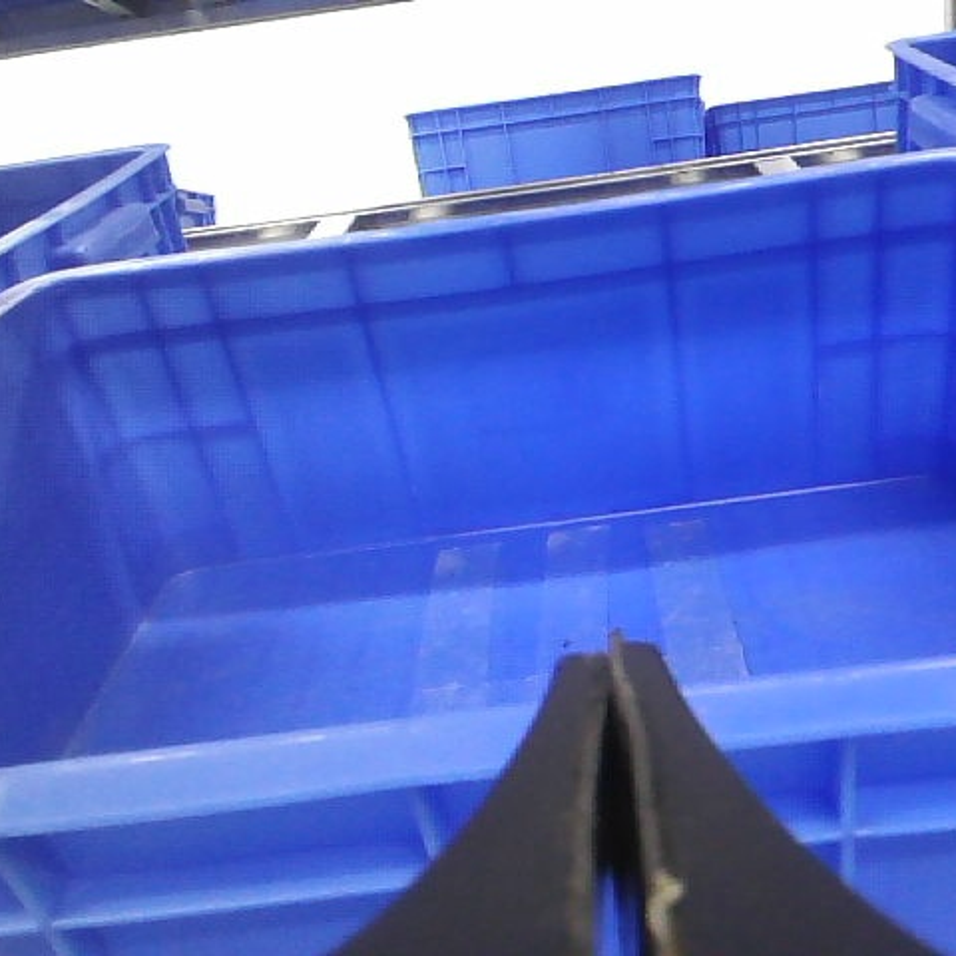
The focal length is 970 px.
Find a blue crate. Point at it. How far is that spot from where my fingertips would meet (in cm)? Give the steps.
Where the fingertips would meet: pixel (610, 722), depth ≈ 11.7 cm
Blue crate: pixel (634, 124), depth ≈ 132.7 cm
Ahead = object depth - fingertip depth = 132.7 - 11.7 = 121.0 cm
Right of the fingertips ≈ 3.9 cm
Down from the fingertips ≈ -48.3 cm
Distance = √(ahead² + right² + down²) = √(121.0² + 3.9² + (-48.3)²) = 130.3 cm
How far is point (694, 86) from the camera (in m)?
1.316
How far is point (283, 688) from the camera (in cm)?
41.0
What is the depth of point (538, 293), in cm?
43.1
